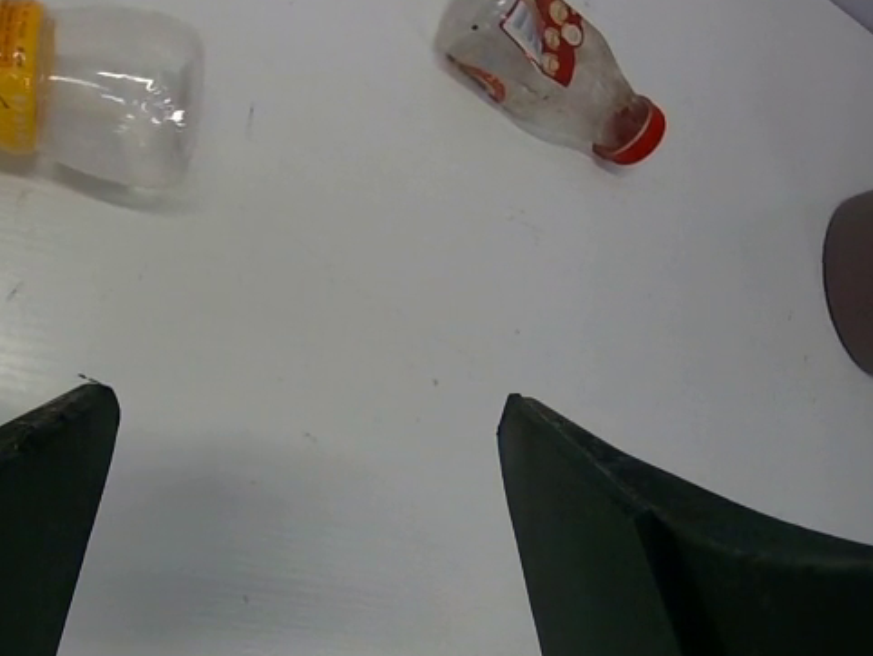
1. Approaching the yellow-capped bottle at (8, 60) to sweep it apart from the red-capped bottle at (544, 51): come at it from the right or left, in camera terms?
Right.
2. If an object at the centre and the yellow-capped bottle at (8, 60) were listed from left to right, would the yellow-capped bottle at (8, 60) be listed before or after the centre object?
Before.
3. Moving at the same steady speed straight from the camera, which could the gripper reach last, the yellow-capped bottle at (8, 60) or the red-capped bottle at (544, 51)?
The red-capped bottle.
